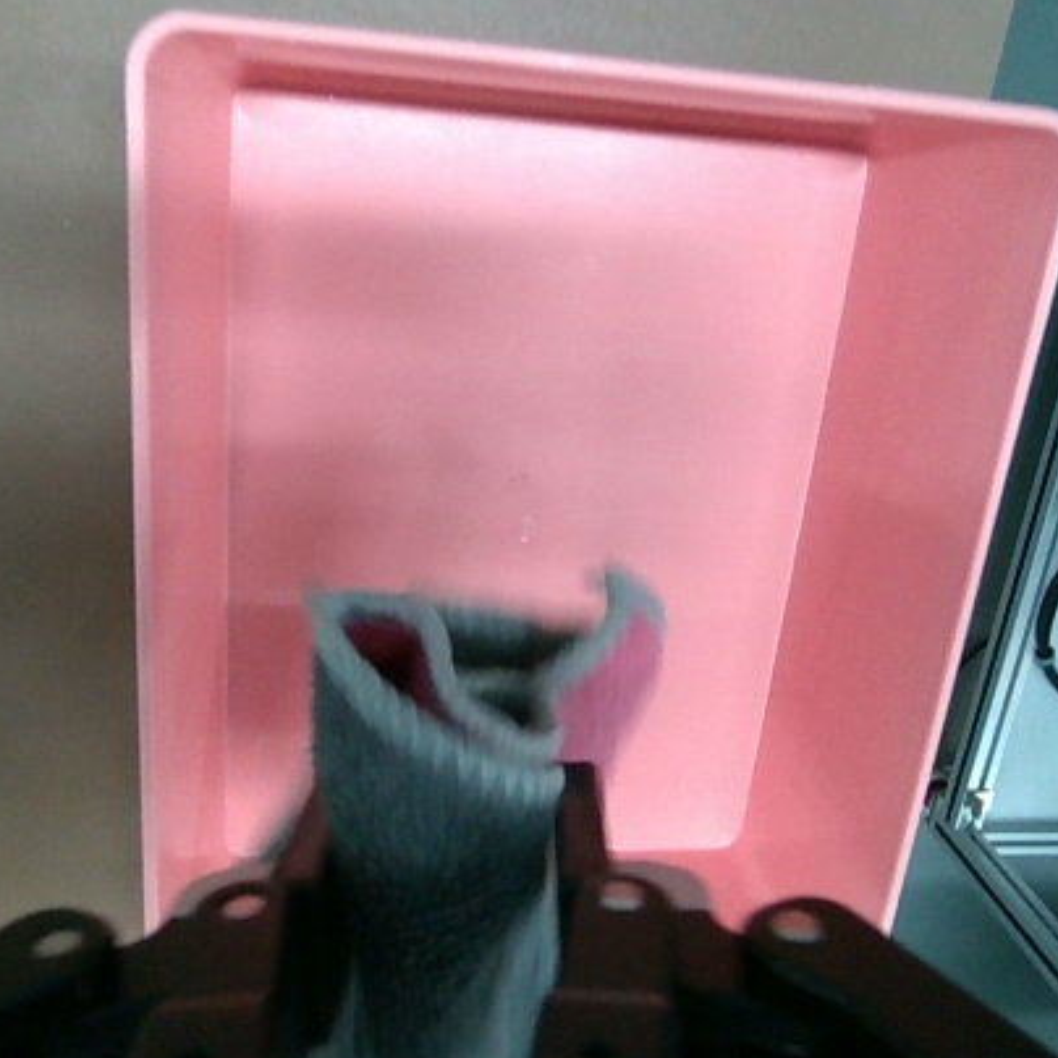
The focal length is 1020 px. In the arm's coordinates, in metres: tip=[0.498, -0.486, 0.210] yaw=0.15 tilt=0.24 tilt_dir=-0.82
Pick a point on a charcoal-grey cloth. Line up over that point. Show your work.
Charcoal-grey cloth: pixel (433, 807)
Where the gripper would land: (460, 813)
Error right in the image ~ -0.005 m
Error up in the image ~ 0.024 m
Image right, in the arm's axes = (cos(yaw), sin(yaw)) = (cos(0.15), sin(0.15)) = (0.989, 0.149)
Image up, in the arm's axes = (-sin(yaw), cos(yaw)) = (-0.149, 0.989)
Move = error right * image right + error up * image up = -0.005 * (0.989, 0.149) + 0.024 * (-0.149, 0.989) = (-0.009, 0.023) m
Goal = tip + move = (0.498, -0.486) + (-0.009, 0.023) = (0.489, -0.463) m
Distance to move = sqrt((-0.009)**2 + 0.023**2) = 0.025 m
Lined up before moving (within 0.02 m)? 0.025 >= 0.02, so no
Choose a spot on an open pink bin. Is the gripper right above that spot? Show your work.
Open pink bin: pixel (834, 467)
Where the gripper would land: (460, 813)
Error right in the image ~ 0.157 m
Error up in the image ~ -0.020 m (measured parallel to the ground, though from here the point appears above the landing spot)
Image right, in the arm's axes = (cos(yaw), sin(yaw)) = (cos(0.15), sin(0.15)) = (0.989, 0.149)
Image up, in the arm's axes = (-sin(yaw), cos(yaw)) = (-0.149, 0.989)
Move = error right * image right + error up * image up = 0.157 * (0.989, 0.149) + (-0.020) * (-0.149, 0.989) = (0.158, 0.004) m
Goal = tip + move = (0.498, -0.486) + (0.158, 0.004) = (0.656, -0.482) m
Distance to move = sqrt(0.158**2 + 0.004**2) = 0.158 m
Lined up (within 0.02 m)? 0.158 >= 0.02, so no
